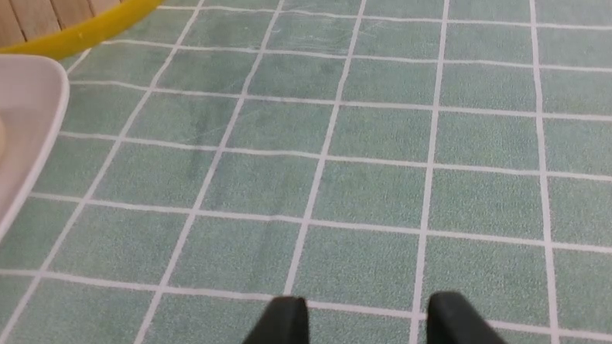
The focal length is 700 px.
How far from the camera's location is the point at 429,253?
0.893ft

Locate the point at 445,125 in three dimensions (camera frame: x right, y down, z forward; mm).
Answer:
(65, -22, 324)

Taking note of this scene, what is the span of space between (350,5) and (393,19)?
0.030 meters

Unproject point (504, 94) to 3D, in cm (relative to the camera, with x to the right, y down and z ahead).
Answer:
(9.6, -3.8, 33.7)

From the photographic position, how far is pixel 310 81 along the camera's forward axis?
1.172 feet

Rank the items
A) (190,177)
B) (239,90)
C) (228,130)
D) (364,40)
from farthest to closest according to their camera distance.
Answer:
(364,40)
(239,90)
(228,130)
(190,177)

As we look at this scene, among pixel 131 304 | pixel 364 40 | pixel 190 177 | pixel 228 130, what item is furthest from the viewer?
pixel 364 40

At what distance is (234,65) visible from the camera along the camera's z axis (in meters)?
0.372

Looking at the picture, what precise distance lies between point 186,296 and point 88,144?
0.106 m

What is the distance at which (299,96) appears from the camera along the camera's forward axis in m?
0.349

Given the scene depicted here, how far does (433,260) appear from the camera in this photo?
0.885 ft

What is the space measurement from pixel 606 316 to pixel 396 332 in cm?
7.5

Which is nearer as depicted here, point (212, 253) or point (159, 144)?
point (212, 253)

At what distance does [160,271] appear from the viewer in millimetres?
277

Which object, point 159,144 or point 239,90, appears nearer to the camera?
point 159,144

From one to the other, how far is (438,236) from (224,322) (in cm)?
9.0

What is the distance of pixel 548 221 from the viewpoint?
27.9cm

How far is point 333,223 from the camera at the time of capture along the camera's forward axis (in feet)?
0.945

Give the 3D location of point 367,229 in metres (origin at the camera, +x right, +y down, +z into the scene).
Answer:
(0.025, 0.024, 0.284)

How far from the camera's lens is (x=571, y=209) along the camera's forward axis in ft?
0.926

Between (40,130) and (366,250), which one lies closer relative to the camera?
(366,250)

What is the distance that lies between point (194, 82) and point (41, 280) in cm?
13.1

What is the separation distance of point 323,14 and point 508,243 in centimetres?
18.9
